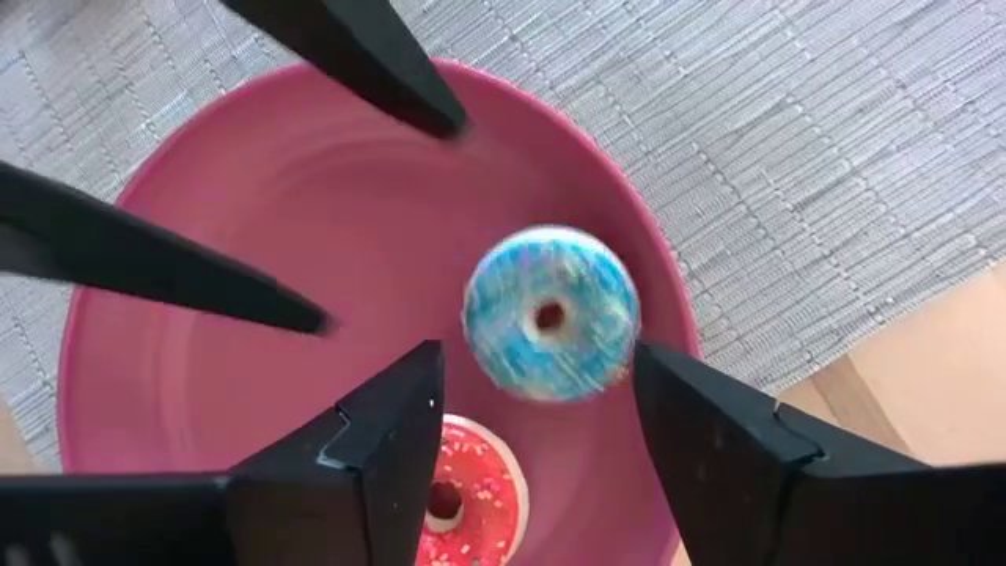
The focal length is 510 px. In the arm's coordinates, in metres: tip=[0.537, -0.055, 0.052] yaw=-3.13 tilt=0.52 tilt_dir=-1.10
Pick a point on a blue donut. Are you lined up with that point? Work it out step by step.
Blue donut: pixel (549, 315)
Going straight down, the gripper lands at: (566, 365)
Gap right in the image: about -0.005 m
Gap up in the image: about 0.013 m
Image right, in the arm's axes = (cos(yaw), sin(yaw)) = (cos(-3.13), sin(-3.13)) = (-1.000, -0.012)
Image up, in the arm's axes = (-sin(yaw), cos(yaw)) = (0.012, -1.000)
Move = gap right * image right + gap up * image up = -0.005 * (-1.000, -0.012) + 0.013 * (0.012, -1.000) = (0.005, -0.013) m
New position = tip + move = (0.537, -0.055) + (0.005, -0.013) = (0.542, -0.068) m
Length of the move = sqrt(0.005^2 + (-0.013)^2) = 0.014 m
Lined up (within 0.02 m)? 0.014 < 0.02, so yes
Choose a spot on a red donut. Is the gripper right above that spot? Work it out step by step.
Red donut: pixel (456, 491)
Going straight down, the gripper lands at: (566, 365)
Gap right in the image: about -0.030 m
Gap up in the image: about -0.034 m
Image right, in the arm's axes = (cos(yaw), sin(yaw)) = (cos(-3.13), sin(-3.13)) = (-1.000, -0.012)
Image up, in the arm's axes = (-sin(yaw), cos(yaw)) = (0.012, -1.000)
Move = gap right * image right + gap up * image up = -0.030 * (-1.000, -0.012) + (-0.034) * (0.012, -1.000) = (0.030, 0.034) m
New position = tip + move = (0.537, -0.055) + (0.030, 0.034) = (0.567, -0.021) m
Length of the move = sqrt(0.030^2 + 0.034^2) = 0.045 m
Lined up (within 0.02 m)? 0.045 >= 0.02, so no
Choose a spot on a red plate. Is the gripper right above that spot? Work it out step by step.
Red plate: pixel (236, 187)
Going straight down, the gripper lands at: (566, 365)
Gap right in the image: about -0.111 m
Gap up in the image: about 0.057 m
Image right, in the arm's axes = (cos(yaw), sin(yaw)) = (cos(-3.13), sin(-3.13)) = (-1.000, -0.012)
Image up, in the arm's axes = (-sin(yaw), cos(yaw)) = (0.012, -1.000)
Move = gap right * image right + gap up * image up = -0.111 * (-1.000, -0.012) + 0.057 * (0.012, -1.000) = (0.112, -0.056) m
New position = tip + move = (0.537, -0.055) + (0.112, -0.056) = (0.649, -0.111) m
Length of the move = sqrt(0.112^2 + (-0.056)^2) = 0.125 m
Lined up (within 0.02 m)? 0.125 >= 0.02, so no
